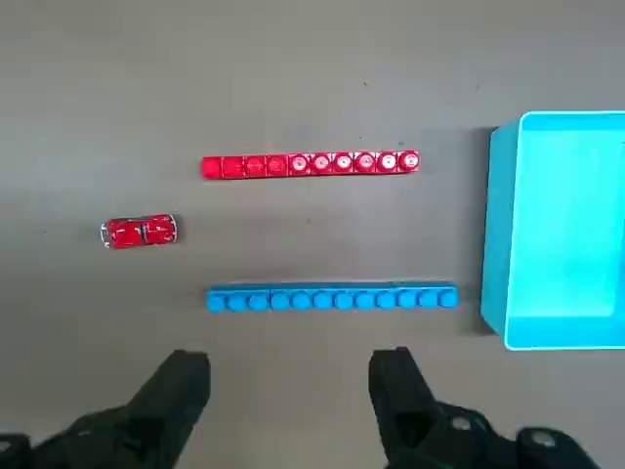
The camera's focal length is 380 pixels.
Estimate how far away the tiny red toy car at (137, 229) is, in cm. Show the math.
Physical size ≈ 4.1 cm
Edges: (137, 218), (139, 246)
Apparent size = sqrt((139 - 137)^2 + (246 - 218)^2) = 28 px
Distance = focal length * physical size / apparent size = 380 * 4.1 / 28 = 55.6 cm
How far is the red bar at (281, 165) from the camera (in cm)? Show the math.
Physical size ≈ 30.5 cm
Edges: (201, 168), (419, 161)
Apparent size = sqrt((419 - 201)^2 + (168 - 161)^2) = 218 px
Distance = focal length * physical size / apparent size = 380 * 30.5 / 218 = 53.2 cm
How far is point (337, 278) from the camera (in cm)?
60.4
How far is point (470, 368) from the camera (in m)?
0.63
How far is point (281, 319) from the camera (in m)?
0.61
